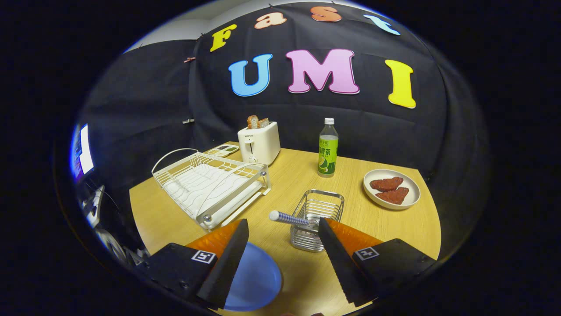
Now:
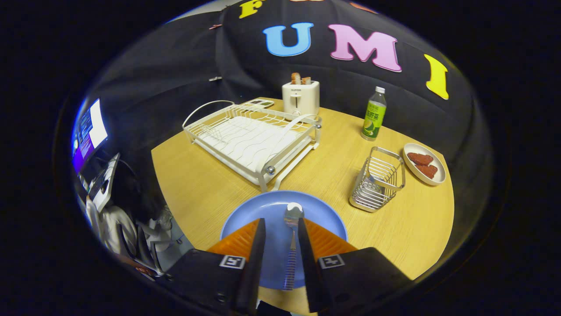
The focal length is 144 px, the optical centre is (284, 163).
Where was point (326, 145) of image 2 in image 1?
[279, 189]
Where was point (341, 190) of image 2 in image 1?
[284, 233]
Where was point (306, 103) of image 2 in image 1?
[260, 148]
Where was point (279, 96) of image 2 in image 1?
hidden
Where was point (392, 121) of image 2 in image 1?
[354, 150]
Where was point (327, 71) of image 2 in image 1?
[286, 108]
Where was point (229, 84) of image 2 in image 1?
[201, 127]
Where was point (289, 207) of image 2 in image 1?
hidden
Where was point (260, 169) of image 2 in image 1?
[196, 216]
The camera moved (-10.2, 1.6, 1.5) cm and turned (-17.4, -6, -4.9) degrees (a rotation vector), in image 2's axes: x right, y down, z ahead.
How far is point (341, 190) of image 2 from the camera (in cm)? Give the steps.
In image 1: (284, 233)
Lens distortion: too large to triangulate
Depth by eye ≈ 28.8 cm
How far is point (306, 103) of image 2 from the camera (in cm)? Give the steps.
In image 1: (260, 148)
Lens distortion: too large to triangulate
Depth by eye ≈ 44.4 cm
